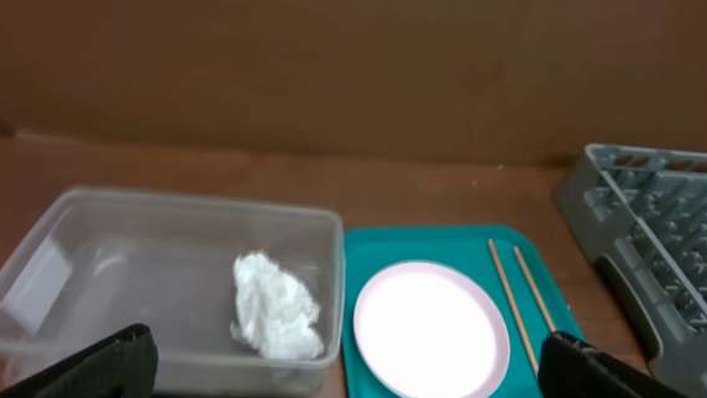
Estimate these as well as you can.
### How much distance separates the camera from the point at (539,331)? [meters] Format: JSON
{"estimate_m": 0.511}

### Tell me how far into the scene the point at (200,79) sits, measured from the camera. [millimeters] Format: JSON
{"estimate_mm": 598}

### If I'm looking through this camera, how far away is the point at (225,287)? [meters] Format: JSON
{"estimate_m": 0.491}

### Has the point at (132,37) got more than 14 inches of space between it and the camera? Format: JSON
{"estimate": true}

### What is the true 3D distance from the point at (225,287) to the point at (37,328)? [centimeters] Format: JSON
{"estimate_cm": 19.0}

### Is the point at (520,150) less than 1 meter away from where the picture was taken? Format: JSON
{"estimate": true}

